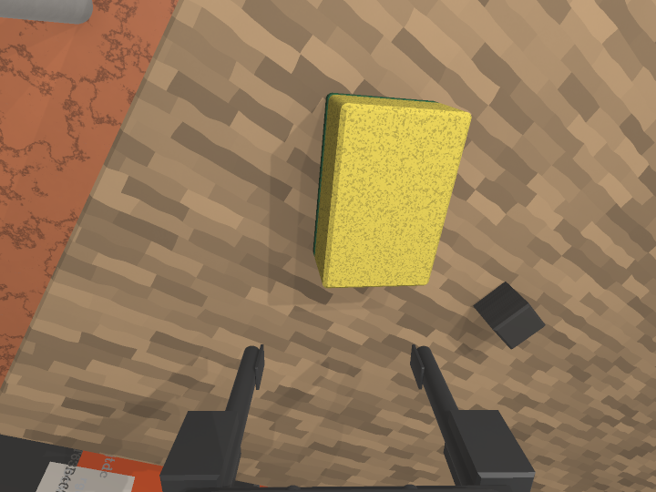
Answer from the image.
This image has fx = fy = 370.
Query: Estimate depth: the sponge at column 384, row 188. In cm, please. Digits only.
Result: 16.2
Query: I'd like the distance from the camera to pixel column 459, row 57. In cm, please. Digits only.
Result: 17.6
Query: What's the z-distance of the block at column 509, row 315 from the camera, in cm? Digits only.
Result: 23.1
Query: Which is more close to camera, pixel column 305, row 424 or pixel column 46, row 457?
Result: pixel column 305, row 424
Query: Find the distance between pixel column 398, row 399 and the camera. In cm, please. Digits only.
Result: 29.0
